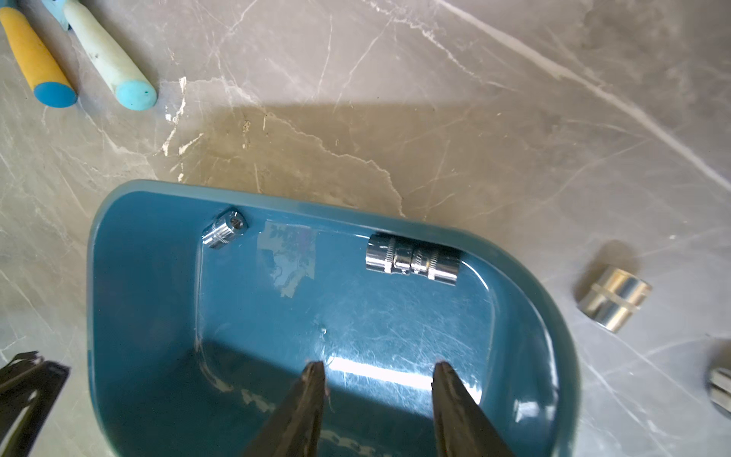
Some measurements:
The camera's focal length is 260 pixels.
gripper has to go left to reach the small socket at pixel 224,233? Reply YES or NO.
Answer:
YES
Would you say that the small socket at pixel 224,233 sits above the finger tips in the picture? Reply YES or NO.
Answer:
YES.
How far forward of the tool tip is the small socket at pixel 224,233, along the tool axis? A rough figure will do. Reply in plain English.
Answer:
The remaining forward travel before the fingers are even with the small socket at pixel 224,233 is 9 centimeters.
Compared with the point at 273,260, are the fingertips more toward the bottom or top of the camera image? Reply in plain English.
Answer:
The fingertips are nearer the bottom of the camera image than the point at 273,260.
